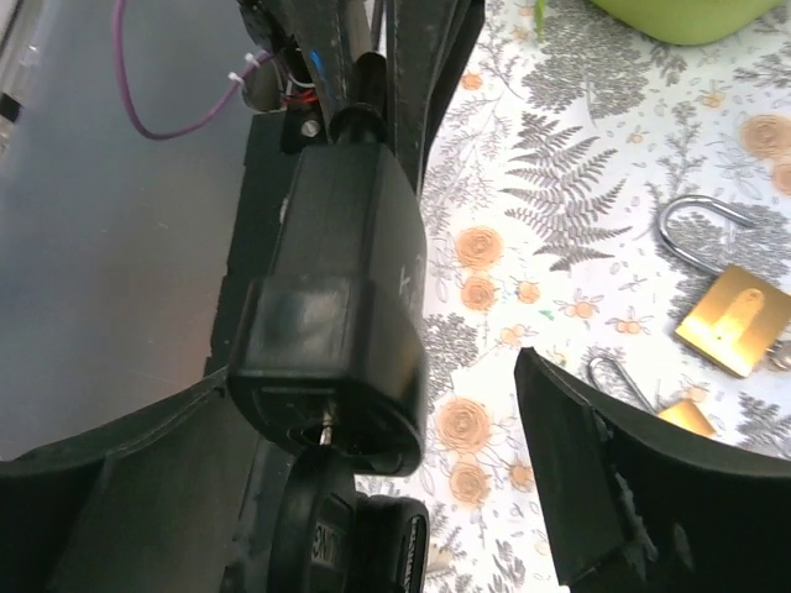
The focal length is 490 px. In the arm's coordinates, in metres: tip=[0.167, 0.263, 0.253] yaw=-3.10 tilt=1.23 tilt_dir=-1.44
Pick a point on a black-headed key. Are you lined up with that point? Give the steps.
Black-headed key: pixel (324, 525)
Spot straight below the gripper: (391, 364)
Offset right in the picture ≈ -0.001 m
Offset up in the picture ≈ -0.042 m
Picture right, in the arm's axes = (cos(yaw), sin(yaw)) = (cos(-3.10), sin(-3.10)) = (-0.999, -0.042)
Picture up, in the arm's axes = (-sin(yaw), cos(yaw)) = (0.042, -0.999)
Move = offset right × picture right + offset up × picture up = -0.001 × (-0.999, -0.042) + (-0.042) × (0.042, -0.999) = (-0.001, 0.042) m
Target = tip + move = (0.167, 0.263) + (-0.001, 0.042) = (0.166, 0.305) m
Length of the move = √((-0.001)² + 0.042²) = 0.042 m
Lined up (within 0.02 m)? 0.042 ≥ 0.02, so no
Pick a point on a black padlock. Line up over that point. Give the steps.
Black padlock: pixel (340, 309)
Spot straight below the gripper: (391, 364)
Offset right in the picture ≈ 0.009 m, ignoring height (the point only appears left of the landing spot because of the viewpoint)
Offset up in the picture ≈ -0.005 m, ignoring height (the point only appears above the landing spot because of the viewpoint)
Picture right, in the arm's axes = (cos(yaw), sin(yaw)) = (cos(-3.10), sin(-3.10)) = (-0.999, -0.042)
Picture up, in the arm's axes = (-sin(yaw), cos(yaw)) = (0.042, -0.999)
Move = offset right × picture right + offset up × picture up = 0.009 × (-0.999, -0.042) + (-0.005) × (0.042, -0.999) = (-0.009, 0.005) m
Target = tip + move = (0.167, 0.263) + (-0.009, 0.005) = (0.158, 0.268) m
Length of the move = √((-0.009)² + 0.005²) = 0.010 m
Lined up already (within 0.02 m)? 0.010 < 0.02, so yes
